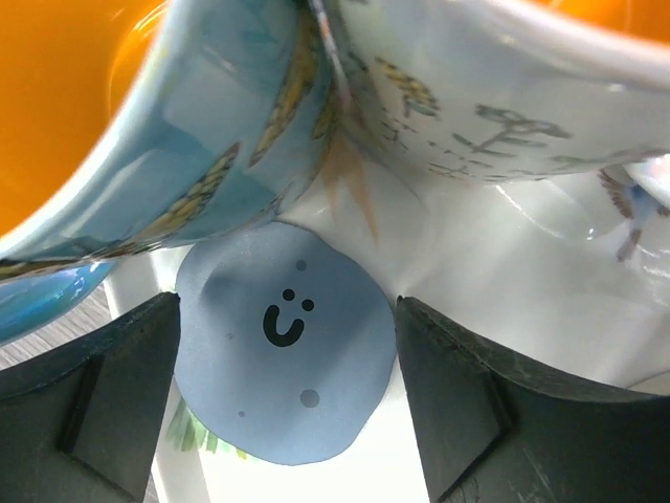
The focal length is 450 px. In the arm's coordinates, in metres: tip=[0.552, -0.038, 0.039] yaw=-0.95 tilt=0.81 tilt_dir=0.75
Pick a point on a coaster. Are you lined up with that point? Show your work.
Coaster: pixel (286, 355)
Spot straight below the gripper: (291, 302)
Error right in the image ≈ -0.003 m
Error up in the image ≈ -0.019 m
Image right, in the arm's axes = (cos(yaw), sin(yaw)) = (cos(-0.95), sin(-0.95)) = (0.582, -0.813)
Image up, in the arm's axes = (-sin(yaw), cos(yaw)) = (0.813, 0.582)
Move = error right · image right + error up · image up = -0.003 · (0.582, -0.813) + (-0.019) · (0.813, 0.582) = (-0.017, -0.009) m
Goal = tip + move = (0.552, -0.038) + (-0.017, -0.009) = (0.535, -0.047) m
Length of the move = √((-0.017)² + (-0.009)²) = 0.019 m
Lined up (within 0.02 m)? 0.019 < 0.02, so yes
